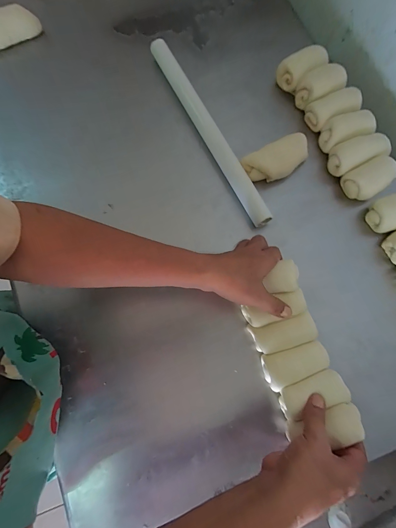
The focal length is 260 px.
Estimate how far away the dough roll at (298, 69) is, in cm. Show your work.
Edge pixels: (278, 86), (323, 46)
Physical span ~ 11.3 cm
Apparent span = sqrt((323 - 278)**2 + (86 - 46)**2) = 60 px
Distance = focal length * physical span / apparent span = 260 * 11.3 / 60 = 49.0 cm
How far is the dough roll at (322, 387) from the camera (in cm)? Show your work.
Edge pixels: (280, 405), (345, 383)
Physical span ~ 9.4 cm
Apparent span = sqrt((345 - 280)**2 + (405 - 383)**2) = 69 px
Distance = focal length * physical span / apparent span = 260 * 9.4 / 69 = 35.4 cm
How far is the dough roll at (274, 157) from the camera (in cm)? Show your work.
Edge pixels: (247, 174), (307, 144)
Physical span ~ 11.8 cm
Apparent span = sqrt((307 - 247)**2 + (174 - 144)**2) = 67 px
Distance = focal length * physical span / apparent span = 260 * 11.8 / 67 = 45.8 cm
